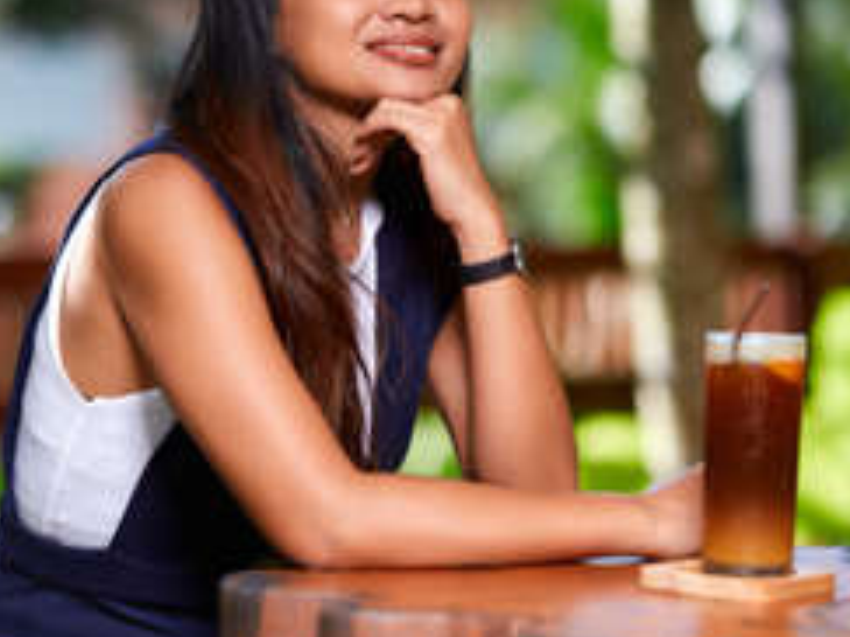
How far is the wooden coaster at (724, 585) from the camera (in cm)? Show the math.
Edges: (638, 576), (834, 592)
Real size ≈ 17.6 cm
Size in pixels = √((834 − 638)² + (592 − 576)²) = 197 px
Focal length ≈ 2170 px
Depth = focal length × real size / size in pixels = 2170 × 17.6 / 197 = 193.9 cm
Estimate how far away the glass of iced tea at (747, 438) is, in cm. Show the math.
Edges: (756, 331), (752, 575)
Real size ≈ 22.0 cm
Size in pixels = √((756 − 752)² + (575 − 331)²) = 244 px
Depth = focal length × real size / size in pixels = 2170 × 22.0 / 244 = 195.7 cm
